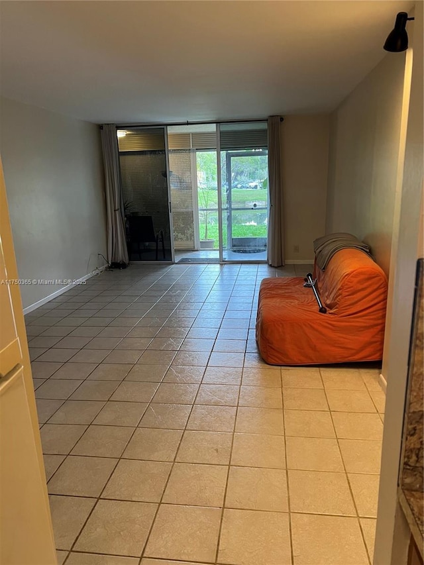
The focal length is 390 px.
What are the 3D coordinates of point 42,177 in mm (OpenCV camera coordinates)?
(-2055, -1279, 4711)

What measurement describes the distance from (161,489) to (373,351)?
5.84 ft

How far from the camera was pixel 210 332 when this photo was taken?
11.9 feet

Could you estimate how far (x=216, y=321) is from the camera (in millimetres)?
3902

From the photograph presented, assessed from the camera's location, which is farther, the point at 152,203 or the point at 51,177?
the point at 152,203

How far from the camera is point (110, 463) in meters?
1.98

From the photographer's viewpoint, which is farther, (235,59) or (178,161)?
(178,161)

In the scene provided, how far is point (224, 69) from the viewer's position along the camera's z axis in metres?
3.30

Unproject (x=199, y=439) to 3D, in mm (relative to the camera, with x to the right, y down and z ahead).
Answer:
(-71, 864, 2137)

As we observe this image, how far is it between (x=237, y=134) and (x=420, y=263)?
19.5ft

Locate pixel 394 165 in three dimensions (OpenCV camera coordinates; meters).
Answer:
(1.23, -0.79, 2.62)

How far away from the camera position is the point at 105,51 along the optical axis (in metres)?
2.79

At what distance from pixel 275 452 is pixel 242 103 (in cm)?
418

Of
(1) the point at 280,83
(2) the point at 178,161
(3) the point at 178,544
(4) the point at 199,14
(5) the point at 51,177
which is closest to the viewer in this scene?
(3) the point at 178,544

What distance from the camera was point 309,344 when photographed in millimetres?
2850

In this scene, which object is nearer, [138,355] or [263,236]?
[138,355]

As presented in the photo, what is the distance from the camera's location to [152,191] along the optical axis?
6641 mm

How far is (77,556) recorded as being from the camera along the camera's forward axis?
1.48 meters

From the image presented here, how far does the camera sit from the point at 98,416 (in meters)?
2.39

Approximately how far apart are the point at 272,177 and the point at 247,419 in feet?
14.9

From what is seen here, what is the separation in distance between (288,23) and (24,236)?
11.1ft

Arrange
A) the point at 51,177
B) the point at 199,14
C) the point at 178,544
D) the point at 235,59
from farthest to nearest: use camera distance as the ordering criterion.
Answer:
the point at 51,177
the point at 235,59
the point at 199,14
the point at 178,544

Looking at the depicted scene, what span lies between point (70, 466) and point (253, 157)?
5405 mm
